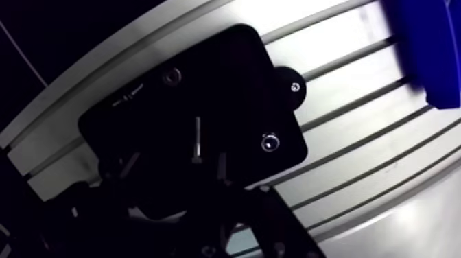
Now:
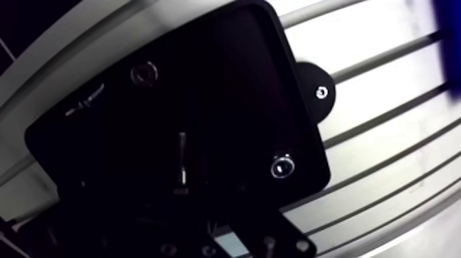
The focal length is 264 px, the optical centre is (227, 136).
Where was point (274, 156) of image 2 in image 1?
[263, 134]
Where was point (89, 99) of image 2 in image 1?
[132, 93]
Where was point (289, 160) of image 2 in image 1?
[274, 137]
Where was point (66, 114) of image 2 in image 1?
[112, 105]
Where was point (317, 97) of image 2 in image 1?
[292, 91]
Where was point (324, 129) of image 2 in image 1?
[299, 115]
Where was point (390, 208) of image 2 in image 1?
[369, 186]
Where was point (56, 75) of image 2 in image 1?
[105, 77]
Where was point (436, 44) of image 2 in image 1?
[392, 47]
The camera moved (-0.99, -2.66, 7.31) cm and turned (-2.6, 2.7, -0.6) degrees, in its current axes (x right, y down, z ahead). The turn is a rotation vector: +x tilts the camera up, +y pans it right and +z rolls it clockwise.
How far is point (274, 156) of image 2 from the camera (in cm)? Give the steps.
In image 1: (263, 134)
Lens distortion: small
Without the rotation = (263, 134) rotated by (2.6, -2.7, 0.6) degrees = (251, 122)
Shift in y = 122 - 156 = -34 px
Pixels from centre = 122 - 136 = -14 px
Depth = (focal length * move down - pixels from centre * move ahead) / shift = (264 * (-2.66) - (-14) * 7.31) / (-34) = (-702.24 - (-102.34)) / (-34) = -599.9 / (-34) = 17.6 cm
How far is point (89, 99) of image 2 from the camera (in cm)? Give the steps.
In image 1: (132, 93)
Lens distortion: too large to triangulate
Depth: about 15.5 cm
